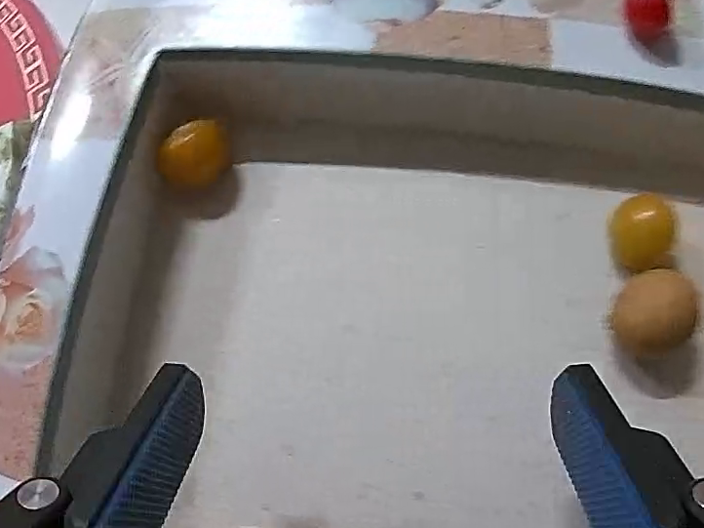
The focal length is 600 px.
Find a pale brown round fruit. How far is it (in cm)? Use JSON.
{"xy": [654, 316], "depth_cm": 14.6}
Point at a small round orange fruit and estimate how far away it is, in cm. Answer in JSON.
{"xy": [194, 153], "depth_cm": 18.4}
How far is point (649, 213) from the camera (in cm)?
16.1
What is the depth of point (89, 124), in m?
0.212
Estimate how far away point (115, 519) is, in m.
0.072
